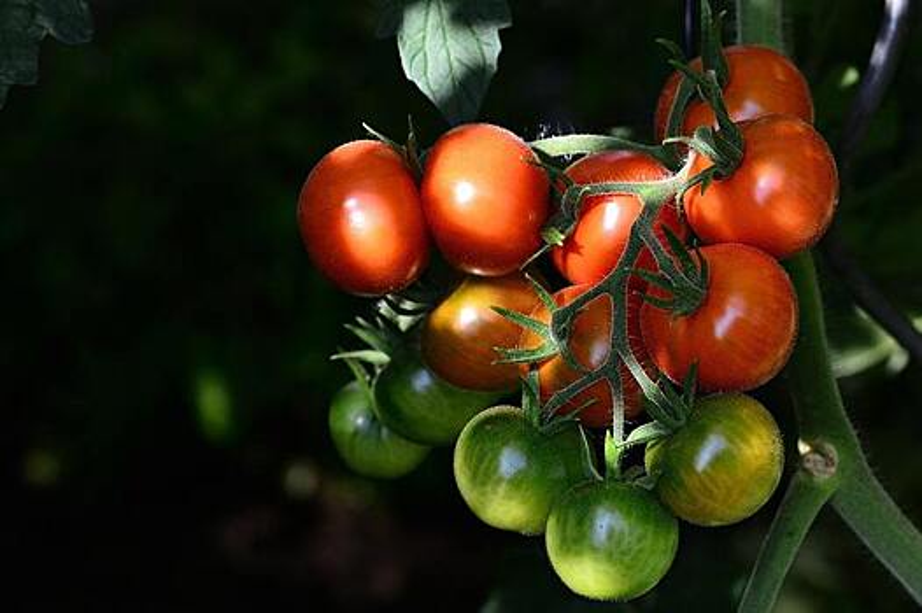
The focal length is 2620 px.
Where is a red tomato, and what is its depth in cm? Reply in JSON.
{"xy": [728, 323], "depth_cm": 54.3}
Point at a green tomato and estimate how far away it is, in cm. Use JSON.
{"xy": [517, 468], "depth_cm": 55.6}
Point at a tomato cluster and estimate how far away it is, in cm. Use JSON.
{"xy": [588, 345], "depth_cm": 55.5}
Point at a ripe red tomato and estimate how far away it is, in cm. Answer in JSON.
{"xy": [363, 219], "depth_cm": 56.1}
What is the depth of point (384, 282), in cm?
57.1
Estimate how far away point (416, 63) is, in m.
0.611
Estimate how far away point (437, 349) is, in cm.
58.5
